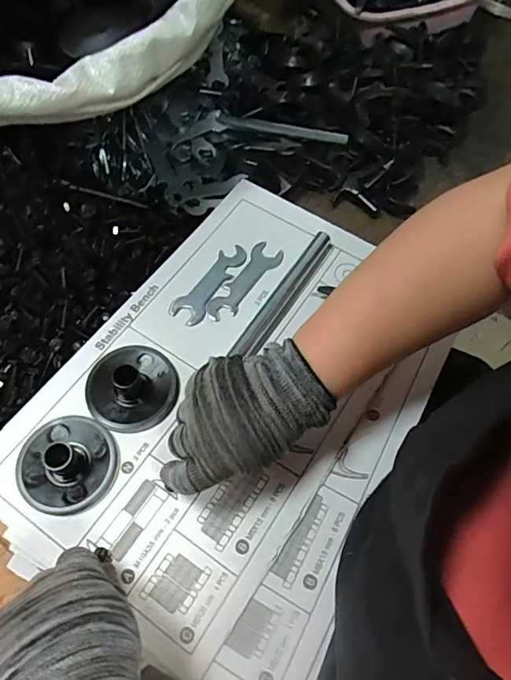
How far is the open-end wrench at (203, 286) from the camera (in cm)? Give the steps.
Edges: (238, 245), (173, 316)
Physical size across the line of sight: about 8.8 cm
Size in pixels = sqrt((238 - 173)^2 + (316 - 245)^2) = 96 px
Focal length: about 480 px
Distance from the camera = focal length * physical size / size in pixels = 480 * 8.8 / 96 = 44.0 cm
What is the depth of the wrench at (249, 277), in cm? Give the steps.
Edges: (280, 250), (218, 321)
Physical size across the line of sight: about 8.6 cm
Size in pixels = sqrt((280 - 218)^2 + (321 - 250)^2) = 94 px
Distance from the camera = focal length * physical size / size in pixels = 480 * 8.6 / 94 = 43.9 cm
